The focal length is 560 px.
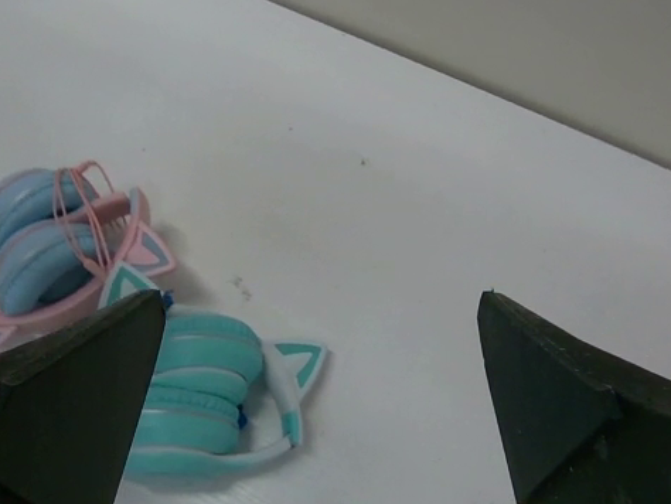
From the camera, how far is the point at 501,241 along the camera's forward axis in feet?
1.619

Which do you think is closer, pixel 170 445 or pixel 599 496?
pixel 599 496

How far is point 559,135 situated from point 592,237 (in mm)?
115

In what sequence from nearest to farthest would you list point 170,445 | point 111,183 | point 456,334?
point 170,445
point 456,334
point 111,183

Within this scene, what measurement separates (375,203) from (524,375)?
1.317ft

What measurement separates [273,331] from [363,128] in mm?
223

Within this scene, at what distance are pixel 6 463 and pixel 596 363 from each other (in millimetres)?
95

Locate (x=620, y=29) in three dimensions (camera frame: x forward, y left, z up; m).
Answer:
(0.451, -0.238, 0.186)

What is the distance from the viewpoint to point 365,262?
482mm

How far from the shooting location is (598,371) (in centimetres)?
9.1

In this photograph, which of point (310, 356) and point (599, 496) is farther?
point (310, 356)

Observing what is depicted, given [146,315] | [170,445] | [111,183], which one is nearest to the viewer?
[146,315]

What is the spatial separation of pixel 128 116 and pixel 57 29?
159 millimetres

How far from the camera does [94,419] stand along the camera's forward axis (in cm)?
11.1

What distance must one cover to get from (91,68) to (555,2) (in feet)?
1.508

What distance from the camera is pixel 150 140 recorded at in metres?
0.537

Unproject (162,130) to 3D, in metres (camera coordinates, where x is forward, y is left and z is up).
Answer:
(0.542, 0.170, 0.119)

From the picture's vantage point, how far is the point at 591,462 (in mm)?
85

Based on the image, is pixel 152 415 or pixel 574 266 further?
pixel 574 266

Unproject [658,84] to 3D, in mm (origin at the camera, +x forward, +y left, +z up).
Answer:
(474, -282, 146)

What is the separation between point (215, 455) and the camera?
1.182 feet

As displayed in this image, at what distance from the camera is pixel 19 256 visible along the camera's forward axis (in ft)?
1.301

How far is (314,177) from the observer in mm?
521
